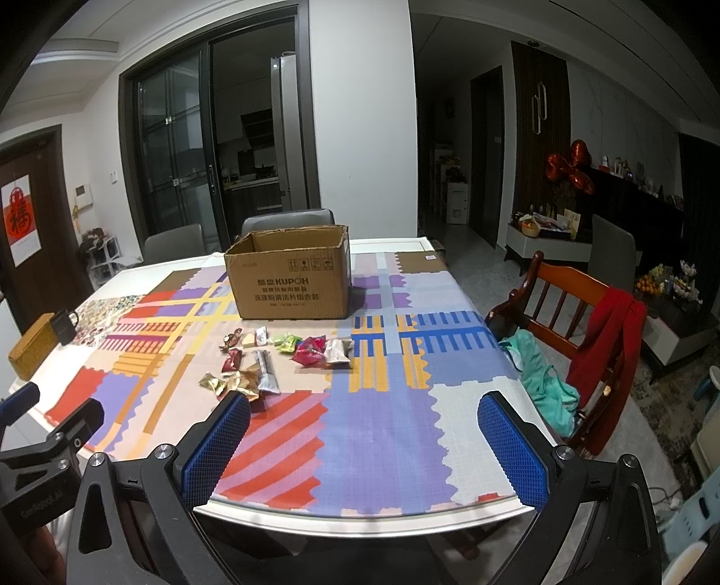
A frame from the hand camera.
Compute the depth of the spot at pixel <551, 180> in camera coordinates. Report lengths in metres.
Close to 1.97 metres.
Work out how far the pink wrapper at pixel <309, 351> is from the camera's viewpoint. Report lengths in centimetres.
Roughly 43 centimetres.
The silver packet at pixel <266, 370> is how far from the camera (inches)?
About 16 inches from the camera.
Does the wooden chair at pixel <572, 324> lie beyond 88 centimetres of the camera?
No.
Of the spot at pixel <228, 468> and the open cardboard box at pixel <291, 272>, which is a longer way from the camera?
Probably the open cardboard box at pixel <291, 272>.
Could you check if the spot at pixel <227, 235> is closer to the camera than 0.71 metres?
No.
